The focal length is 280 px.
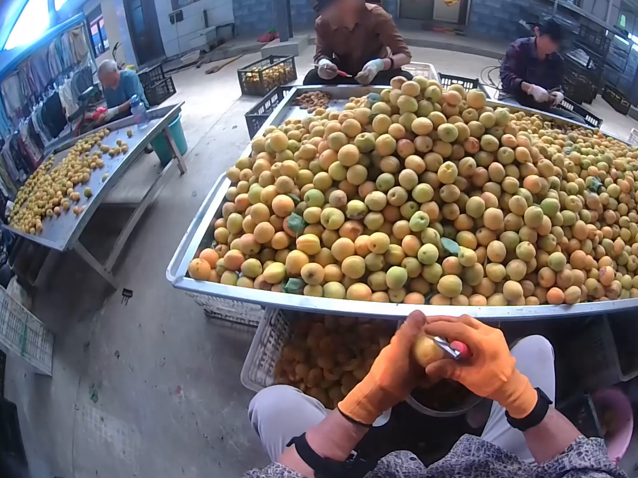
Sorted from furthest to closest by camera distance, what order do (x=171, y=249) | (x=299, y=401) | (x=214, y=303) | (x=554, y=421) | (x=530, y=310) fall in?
(x=171, y=249) > (x=214, y=303) > (x=530, y=310) > (x=299, y=401) > (x=554, y=421)

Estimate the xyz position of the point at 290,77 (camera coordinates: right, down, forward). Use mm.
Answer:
(-313, -1433, 2188)

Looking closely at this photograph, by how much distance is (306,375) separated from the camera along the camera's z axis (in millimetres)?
718

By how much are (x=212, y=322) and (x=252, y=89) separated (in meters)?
1.89

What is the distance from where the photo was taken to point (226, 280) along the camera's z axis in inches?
22.76

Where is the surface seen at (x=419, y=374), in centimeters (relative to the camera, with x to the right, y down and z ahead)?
(11.7, 16.8, 29.8)

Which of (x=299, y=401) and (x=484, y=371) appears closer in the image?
(x=484, y=371)

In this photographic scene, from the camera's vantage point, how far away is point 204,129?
6.232 feet

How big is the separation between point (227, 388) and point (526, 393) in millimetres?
891

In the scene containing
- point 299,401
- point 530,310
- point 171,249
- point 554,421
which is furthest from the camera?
point 171,249

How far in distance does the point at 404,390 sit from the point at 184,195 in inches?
59.38

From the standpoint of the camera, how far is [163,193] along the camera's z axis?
4.647 ft

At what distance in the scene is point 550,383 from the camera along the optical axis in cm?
32.7

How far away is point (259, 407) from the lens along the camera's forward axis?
1.184 feet

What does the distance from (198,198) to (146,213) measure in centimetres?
35.1

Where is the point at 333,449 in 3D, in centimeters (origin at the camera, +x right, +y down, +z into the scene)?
(0.5, 25.5, 26.8)

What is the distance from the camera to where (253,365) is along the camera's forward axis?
624 millimetres

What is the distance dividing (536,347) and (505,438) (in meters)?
0.19

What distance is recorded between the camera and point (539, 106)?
1043mm

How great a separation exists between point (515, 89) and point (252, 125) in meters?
1.41

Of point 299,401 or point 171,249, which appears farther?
point 171,249

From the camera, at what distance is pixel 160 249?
1386 millimetres

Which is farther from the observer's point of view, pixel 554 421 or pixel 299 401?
pixel 299 401
